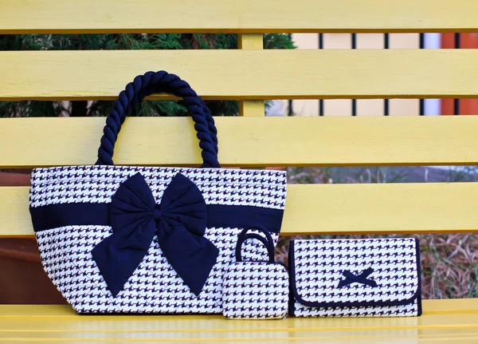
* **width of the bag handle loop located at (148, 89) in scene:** 13 centimetres
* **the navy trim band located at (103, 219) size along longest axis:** 30 centimetres
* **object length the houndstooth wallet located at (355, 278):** 15 centimetres
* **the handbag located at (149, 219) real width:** 30 centimetres
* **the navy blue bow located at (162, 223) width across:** 15 centimetres
